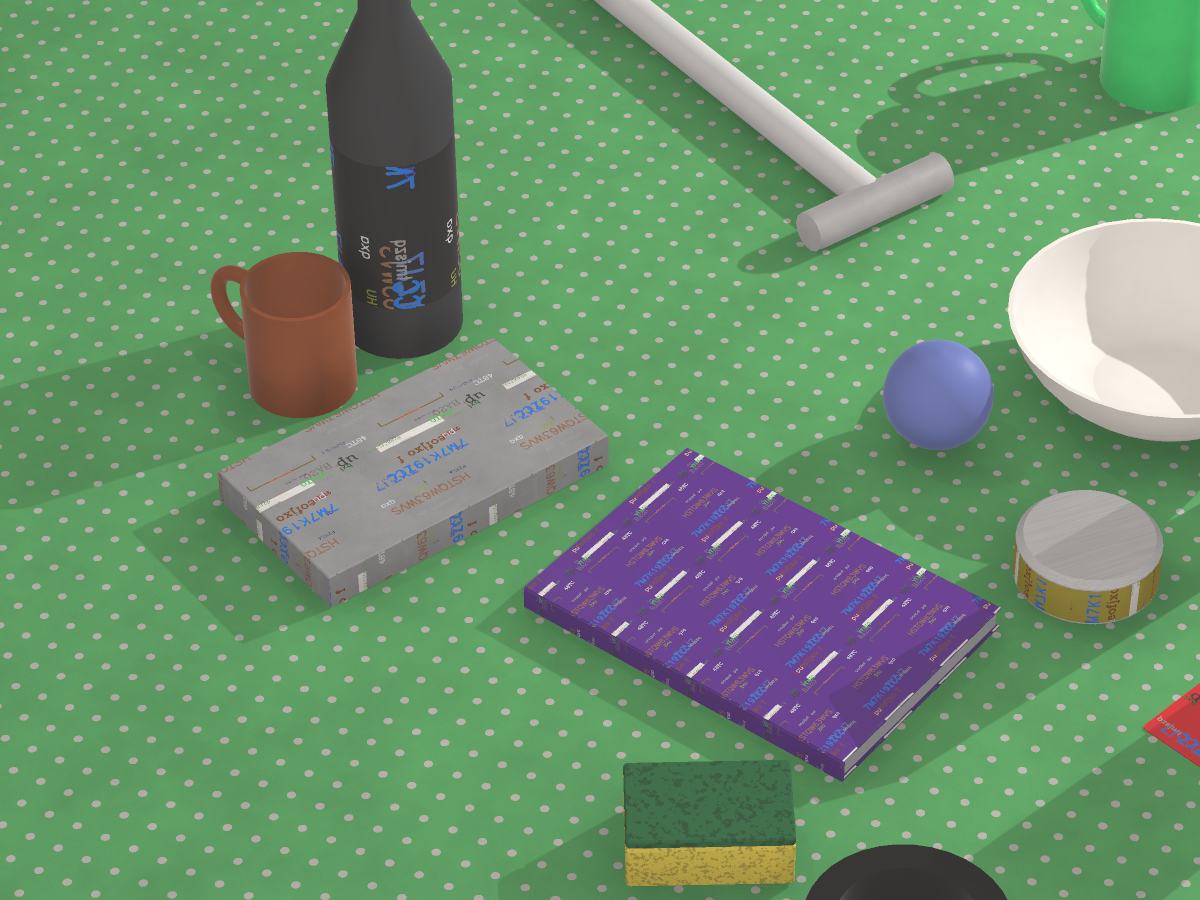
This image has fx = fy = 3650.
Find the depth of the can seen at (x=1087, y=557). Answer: 210 centimeters
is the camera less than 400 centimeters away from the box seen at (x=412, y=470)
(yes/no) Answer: yes
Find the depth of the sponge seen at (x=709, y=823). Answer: 194 centimeters
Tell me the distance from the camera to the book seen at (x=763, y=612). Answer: 209 centimeters
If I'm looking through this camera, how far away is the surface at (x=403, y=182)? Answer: 220 centimeters
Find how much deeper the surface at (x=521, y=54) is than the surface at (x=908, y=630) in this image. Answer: 46 centimeters
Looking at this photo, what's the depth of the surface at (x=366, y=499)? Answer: 215 centimeters
